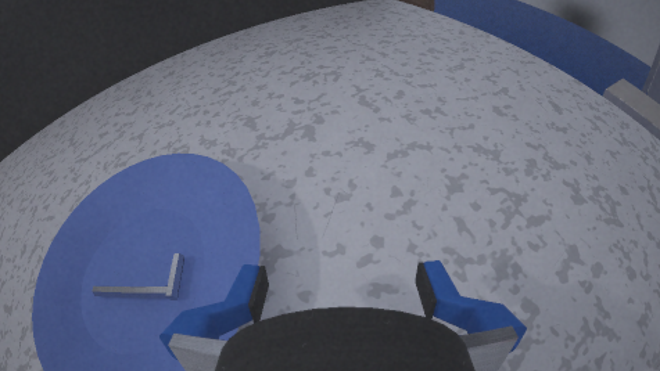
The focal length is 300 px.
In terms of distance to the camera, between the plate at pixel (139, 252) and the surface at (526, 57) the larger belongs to the surface at (526, 57).
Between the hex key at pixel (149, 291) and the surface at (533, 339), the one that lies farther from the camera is the hex key at pixel (149, 291).
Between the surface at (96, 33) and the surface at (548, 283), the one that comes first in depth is the surface at (548, 283).
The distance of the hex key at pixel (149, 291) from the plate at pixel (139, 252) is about 4 centimetres.
